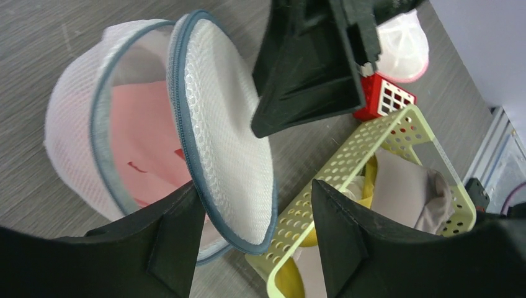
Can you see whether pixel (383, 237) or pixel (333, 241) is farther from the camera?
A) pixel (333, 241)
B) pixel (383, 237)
A
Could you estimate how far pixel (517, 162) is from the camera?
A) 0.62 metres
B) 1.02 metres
A
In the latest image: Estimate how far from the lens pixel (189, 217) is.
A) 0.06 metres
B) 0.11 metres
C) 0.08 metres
B
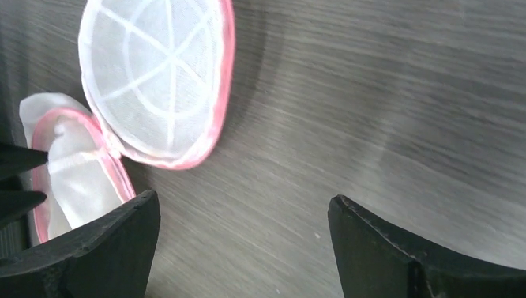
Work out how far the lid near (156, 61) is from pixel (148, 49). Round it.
0.01 metres
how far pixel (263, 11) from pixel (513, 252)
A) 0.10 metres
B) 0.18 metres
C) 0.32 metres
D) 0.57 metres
B
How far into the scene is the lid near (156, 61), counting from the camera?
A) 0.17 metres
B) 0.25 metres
B
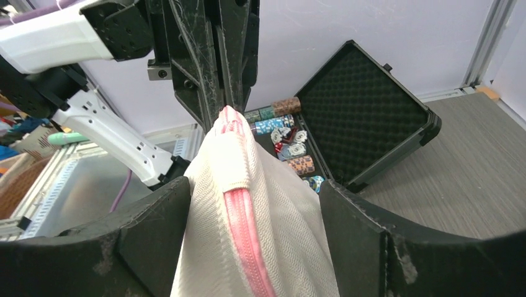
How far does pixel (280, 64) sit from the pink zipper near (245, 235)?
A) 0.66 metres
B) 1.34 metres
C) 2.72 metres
A
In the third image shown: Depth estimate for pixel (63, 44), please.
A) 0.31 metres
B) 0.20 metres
A
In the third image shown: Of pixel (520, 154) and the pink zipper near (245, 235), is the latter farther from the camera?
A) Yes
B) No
B
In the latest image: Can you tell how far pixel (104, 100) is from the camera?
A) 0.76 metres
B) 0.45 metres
A
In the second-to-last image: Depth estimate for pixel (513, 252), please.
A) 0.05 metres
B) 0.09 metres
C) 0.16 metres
C
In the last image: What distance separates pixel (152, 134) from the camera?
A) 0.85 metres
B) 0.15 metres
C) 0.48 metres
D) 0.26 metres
A
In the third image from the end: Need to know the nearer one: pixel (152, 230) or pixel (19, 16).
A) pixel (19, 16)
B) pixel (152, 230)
B
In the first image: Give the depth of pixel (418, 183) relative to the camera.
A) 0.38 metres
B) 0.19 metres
A
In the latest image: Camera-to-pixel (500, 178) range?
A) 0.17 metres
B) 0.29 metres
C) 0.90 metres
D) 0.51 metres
D
